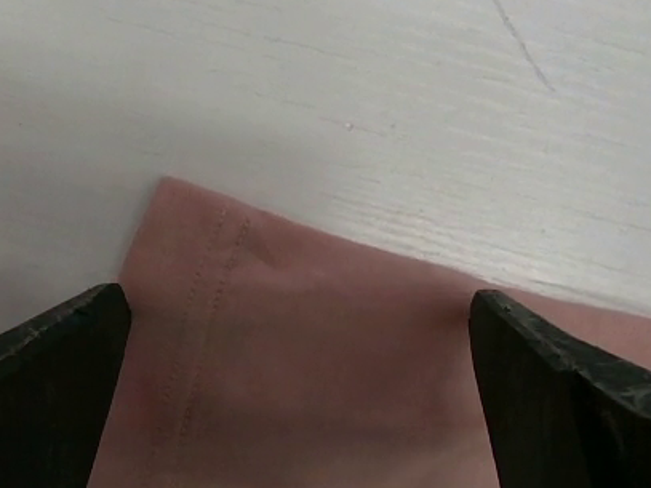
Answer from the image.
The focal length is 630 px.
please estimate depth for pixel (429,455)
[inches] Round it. 7 in
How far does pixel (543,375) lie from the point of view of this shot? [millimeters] 102 mm
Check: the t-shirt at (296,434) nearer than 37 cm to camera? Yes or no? yes
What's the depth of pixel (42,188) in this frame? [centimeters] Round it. 16 cm
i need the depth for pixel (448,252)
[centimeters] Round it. 17 cm
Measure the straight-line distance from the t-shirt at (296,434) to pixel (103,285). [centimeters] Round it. 6 cm
